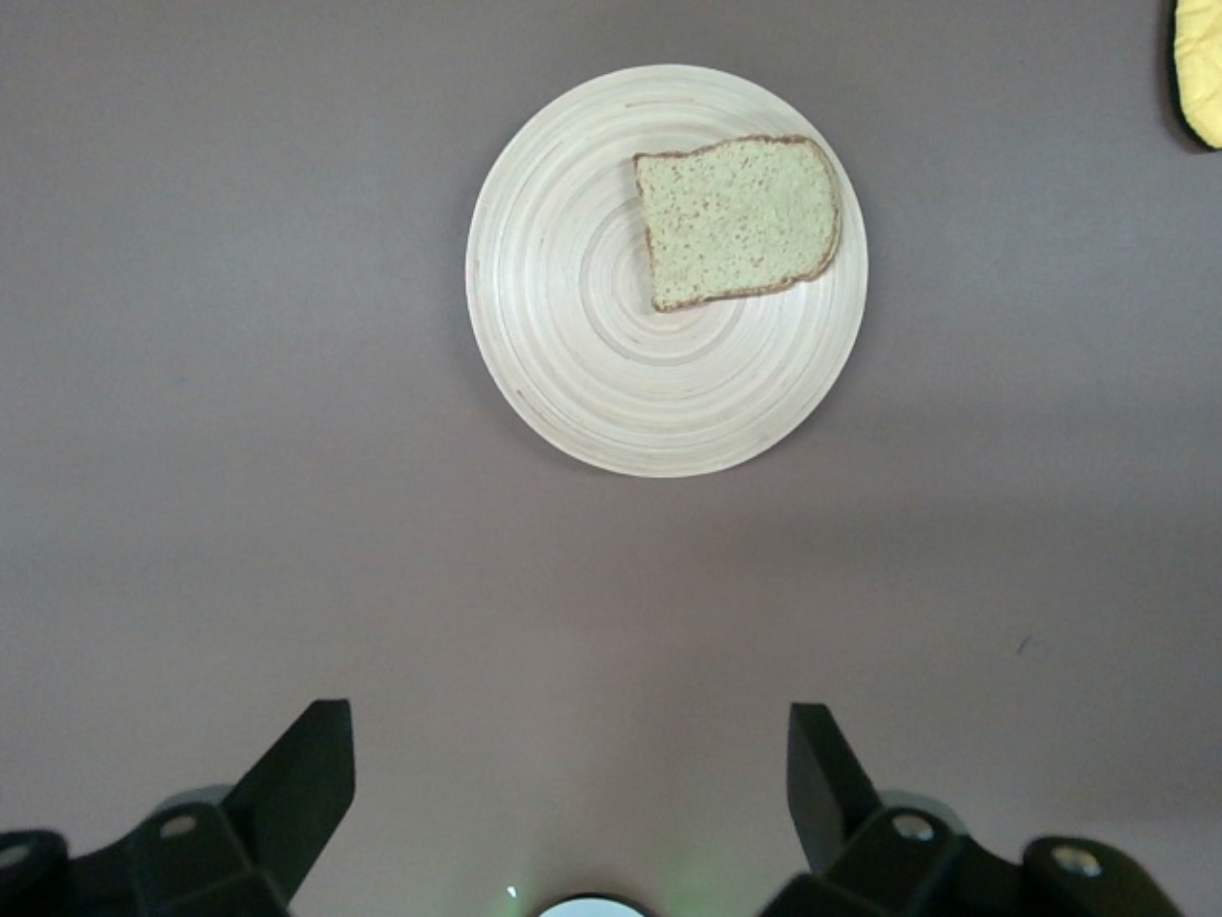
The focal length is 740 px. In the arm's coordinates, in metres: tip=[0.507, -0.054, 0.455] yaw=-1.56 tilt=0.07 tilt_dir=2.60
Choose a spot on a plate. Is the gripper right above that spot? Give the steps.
Plate: at (642, 392)
Going straight down, the gripper lands at: (624, 465)
Offset right in the image ≈ 0.016 m
Offset up in the image ≈ 0.057 m
Image right, in the arm's axes = (cos(yaw), sin(yaw)) = (cos(-1.56), sin(-1.56)) = (0.011, -1.000)
Image up, in the arm's axes = (-sin(yaw), cos(yaw)) = (1.000, 0.011)
Move = offset right * image right + offset up * image up = 0.016 * (0.011, -1.000) + 0.057 * (1.000, 0.011) = (0.057, -0.015) m
Goal = tip + move = (0.507, -0.054) + (0.057, -0.015) = (0.564, -0.069) m
Distance to move = sqrt(0.057^2 + (-0.015)^2) = 0.059 m
Lined up (within 0.02 m)? 0.059 >= 0.02, so no
